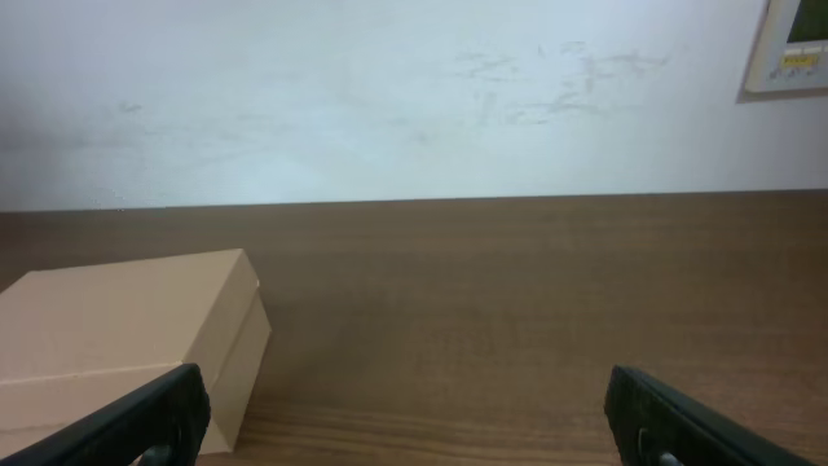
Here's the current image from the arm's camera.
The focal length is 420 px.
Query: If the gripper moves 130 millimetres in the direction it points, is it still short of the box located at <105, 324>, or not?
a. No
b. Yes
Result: b
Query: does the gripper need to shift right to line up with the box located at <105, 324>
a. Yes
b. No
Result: b
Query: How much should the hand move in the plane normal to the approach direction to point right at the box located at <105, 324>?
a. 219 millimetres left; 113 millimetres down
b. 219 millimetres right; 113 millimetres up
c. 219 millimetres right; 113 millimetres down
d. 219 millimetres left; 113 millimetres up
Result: a
